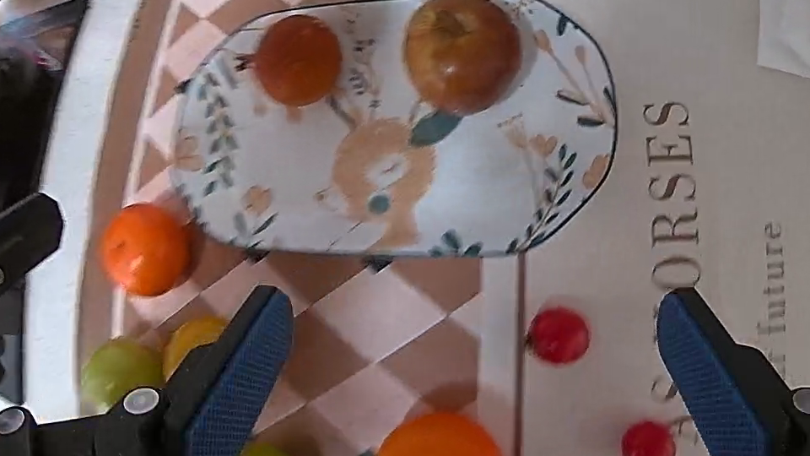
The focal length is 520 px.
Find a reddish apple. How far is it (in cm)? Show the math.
Pixel: (460, 48)
Edges: (429, 102), (491, 1)
Size in the image = sqrt((491 - 429)**2 + (102 - 1)**2) = 119 px
Physical size ~ 6.2 cm
Depth = focal length * physical size / size in the image = 520 * 6.2 / 119 = 27.1 cm
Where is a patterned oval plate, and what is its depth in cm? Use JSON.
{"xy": [366, 170], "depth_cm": 30.2}
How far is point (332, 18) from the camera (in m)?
0.320
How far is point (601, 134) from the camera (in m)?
0.274
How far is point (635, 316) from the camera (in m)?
0.265
